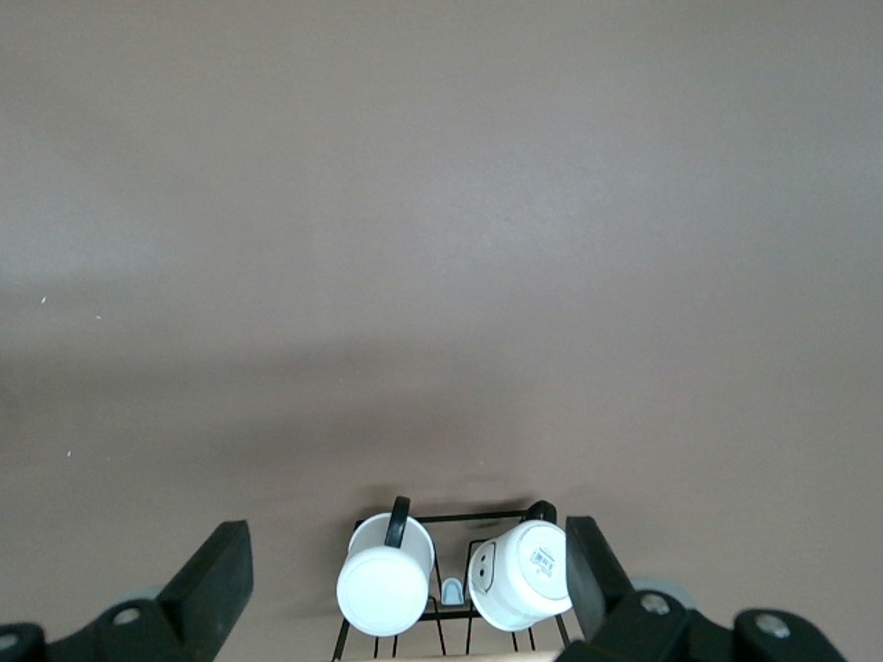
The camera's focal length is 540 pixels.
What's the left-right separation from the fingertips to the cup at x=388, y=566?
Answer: 4.0 centimeters left.
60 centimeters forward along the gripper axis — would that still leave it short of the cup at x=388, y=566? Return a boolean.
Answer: False
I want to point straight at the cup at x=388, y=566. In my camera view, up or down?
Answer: Down.
